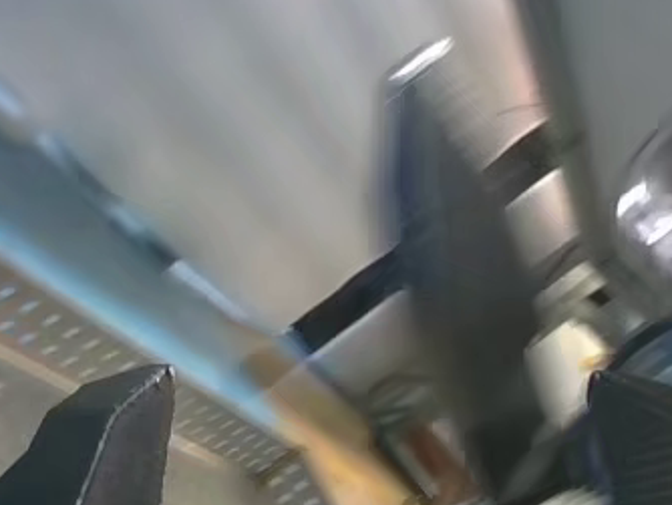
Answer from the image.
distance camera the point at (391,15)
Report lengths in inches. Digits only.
28.7

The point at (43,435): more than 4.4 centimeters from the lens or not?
yep

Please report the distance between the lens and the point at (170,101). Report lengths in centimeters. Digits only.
67.4

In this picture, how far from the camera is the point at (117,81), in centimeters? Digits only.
64.2

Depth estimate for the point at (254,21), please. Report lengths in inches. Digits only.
26.2

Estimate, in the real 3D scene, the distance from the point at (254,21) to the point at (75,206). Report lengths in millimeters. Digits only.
214

